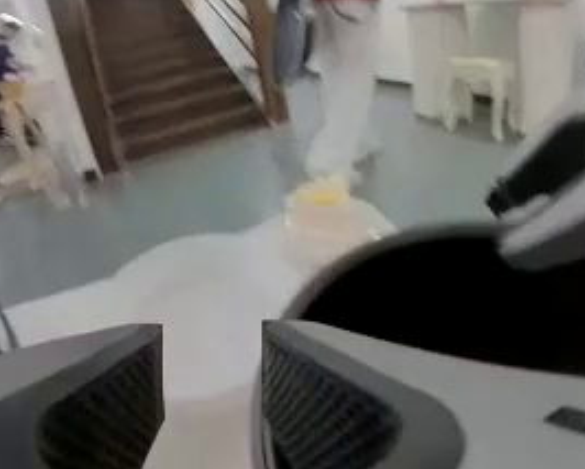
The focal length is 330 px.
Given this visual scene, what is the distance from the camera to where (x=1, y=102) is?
118.3 cm

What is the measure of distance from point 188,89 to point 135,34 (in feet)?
3.571

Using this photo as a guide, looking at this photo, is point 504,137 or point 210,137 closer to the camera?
point 504,137

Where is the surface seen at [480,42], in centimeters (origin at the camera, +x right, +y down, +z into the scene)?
(120.5, -107.4, 173.7)

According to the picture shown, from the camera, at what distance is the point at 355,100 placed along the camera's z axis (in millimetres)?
1355

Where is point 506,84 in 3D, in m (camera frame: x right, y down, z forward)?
(1.221, -0.742, 1.618)

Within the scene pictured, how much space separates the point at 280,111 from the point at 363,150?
37.03 inches

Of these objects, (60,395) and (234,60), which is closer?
(60,395)

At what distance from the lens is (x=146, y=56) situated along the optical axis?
2.598 metres

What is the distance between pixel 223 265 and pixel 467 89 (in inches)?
81.43

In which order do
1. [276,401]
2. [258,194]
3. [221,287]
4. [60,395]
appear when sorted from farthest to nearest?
[258,194] > [221,287] > [276,401] > [60,395]

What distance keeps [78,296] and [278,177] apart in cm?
153.2

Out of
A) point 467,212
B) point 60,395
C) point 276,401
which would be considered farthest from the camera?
point 467,212

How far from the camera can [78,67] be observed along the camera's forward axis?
1.618m

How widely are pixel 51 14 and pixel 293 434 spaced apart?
7.578 ft

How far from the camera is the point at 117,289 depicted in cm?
41.0

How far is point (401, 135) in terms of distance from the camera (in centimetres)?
203.3

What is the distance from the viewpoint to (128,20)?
109.05 inches

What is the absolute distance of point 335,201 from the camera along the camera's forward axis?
1.452 feet

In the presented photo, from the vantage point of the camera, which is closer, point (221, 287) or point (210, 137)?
point (221, 287)

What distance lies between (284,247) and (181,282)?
0.146m

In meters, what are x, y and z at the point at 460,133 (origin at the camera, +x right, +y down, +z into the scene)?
(1.046, -0.567, 1.927)

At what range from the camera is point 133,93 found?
239.2 centimetres
